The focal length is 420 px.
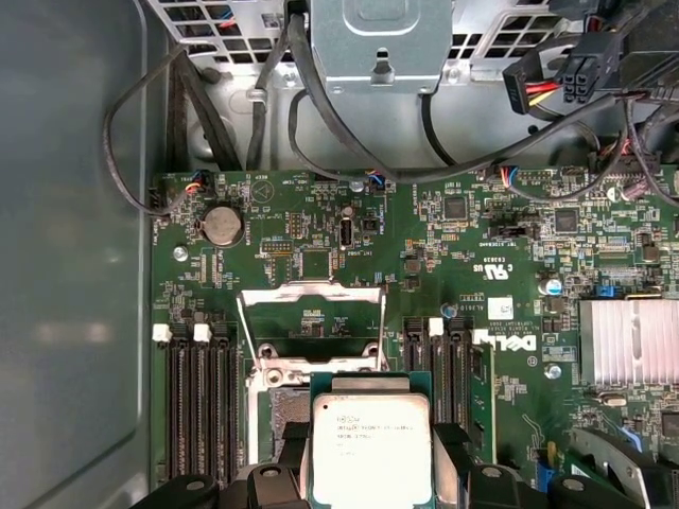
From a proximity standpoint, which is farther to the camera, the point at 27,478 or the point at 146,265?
the point at 146,265

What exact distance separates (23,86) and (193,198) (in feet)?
0.307

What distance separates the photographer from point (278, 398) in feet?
0.710

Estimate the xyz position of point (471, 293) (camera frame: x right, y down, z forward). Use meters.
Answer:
(0.069, 0.017, 0.219)

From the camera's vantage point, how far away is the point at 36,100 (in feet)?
0.480

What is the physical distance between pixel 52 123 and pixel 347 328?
0.509 ft

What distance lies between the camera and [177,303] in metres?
0.223

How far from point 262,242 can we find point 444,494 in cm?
14.5

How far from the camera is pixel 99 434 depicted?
18.0cm

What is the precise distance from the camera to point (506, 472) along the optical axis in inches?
4.16

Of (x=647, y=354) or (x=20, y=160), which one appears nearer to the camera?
(x=20, y=160)

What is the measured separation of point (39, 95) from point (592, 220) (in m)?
0.253

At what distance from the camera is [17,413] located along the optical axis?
0.447 ft

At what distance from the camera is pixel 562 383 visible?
21.6cm

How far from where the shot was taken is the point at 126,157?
8.08 inches

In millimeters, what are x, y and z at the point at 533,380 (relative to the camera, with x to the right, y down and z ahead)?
(101, 62, 216)

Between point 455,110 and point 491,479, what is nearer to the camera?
point 491,479

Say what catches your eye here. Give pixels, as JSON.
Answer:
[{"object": "cpu cover", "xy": [307, 294]}]
